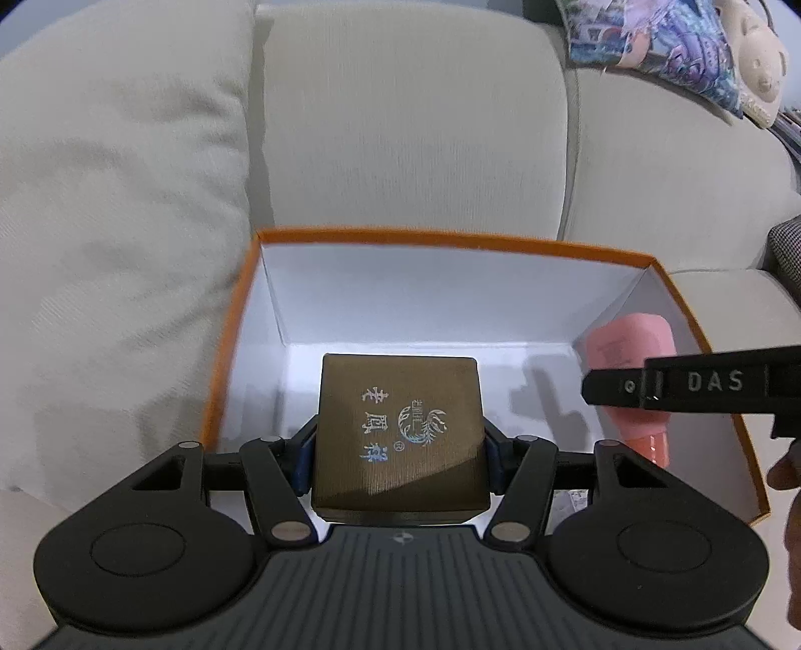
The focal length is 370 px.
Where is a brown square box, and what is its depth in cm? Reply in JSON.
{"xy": [399, 454], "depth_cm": 10.8}
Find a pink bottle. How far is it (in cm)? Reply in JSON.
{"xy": [630, 339], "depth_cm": 16.4}
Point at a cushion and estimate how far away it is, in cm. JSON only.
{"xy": [123, 134], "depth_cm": 15.7}
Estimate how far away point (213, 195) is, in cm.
20.4
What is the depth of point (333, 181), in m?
0.316
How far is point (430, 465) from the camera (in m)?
0.108
